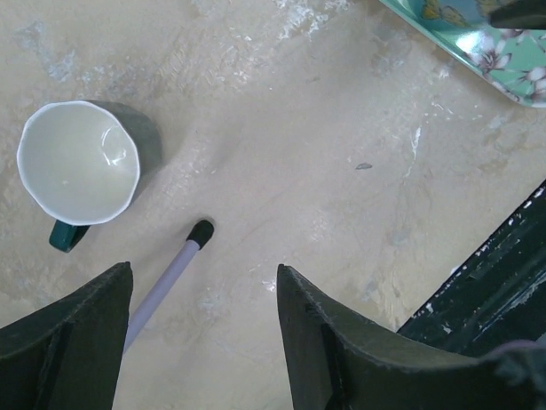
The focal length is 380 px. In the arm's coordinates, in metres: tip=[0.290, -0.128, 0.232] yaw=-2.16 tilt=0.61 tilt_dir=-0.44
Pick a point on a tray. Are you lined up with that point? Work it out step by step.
Tray: at (535, 63)
Spot straight below the gripper: (237, 181)
Gap right in the picture ≈ 0.248 m
Gap up in the picture ≈ 0.107 m
Picture right, in the arm's axes = (cos(yaw), sin(yaw)) = (cos(-2.16), sin(-2.16)) = (-0.556, -0.831)
Picture up, in the arm's axes = (-sin(yaw), cos(yaw)) = (0.831, -0.556)
Move = gap right × picture right + gap up × picture up = 0.248 × (-0.556, -0.831) + 0.107 × (0.831, -0.556) = (-0.049, -0.266) m
New position = tip + move = (0.290, -0.128) + (-0.049, -0.266) = (0.241, -0.394) m
Length of the move = √((-0.049)² + (-0.266)²) = 0.270 m
Lined up (within 0.02 m)? 0.270 ≥ 0.02, so no
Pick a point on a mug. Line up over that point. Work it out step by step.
Mug: at (81, 124)
Spot straight below the gripper: (237, 181)
Gap right in the picture ≈ -0.098 m
Gap up in the picture ≈ 0.053 m
Picture right, in the arm's axes = (cos(yaw), sin(yaw)) = (cos(-2.16), sin(-2.16)) = (-0.556, -0.831)
Picture up, in the arm's axes = (-sin(yaw), cos(yaw)) = (0.831, -0.556)
Move = gap right × picture right + gap up × picture up = -0.098 × (-0.556, -0.831) + 0.053 × (0.831, -0.556) = (0.099, 0.052) m
New position = tip + move = (0.290, -0.128) + (0.099, 0.052) = (0.389, -0.076) m
Length of the move = √(0.099² + 0.052²) = 0.112 m
Lined up before moving (within 0.02 m)? 0.112 ≥ 0.02, so no
